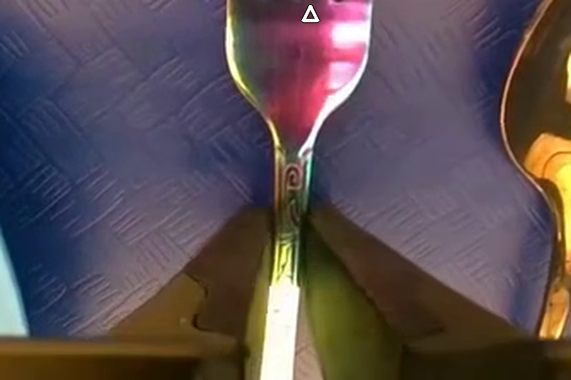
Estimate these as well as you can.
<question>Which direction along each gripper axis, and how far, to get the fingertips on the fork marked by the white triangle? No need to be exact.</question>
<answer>0.00 m to the right, then 0.04 m up, then 0.00 m back</answer>
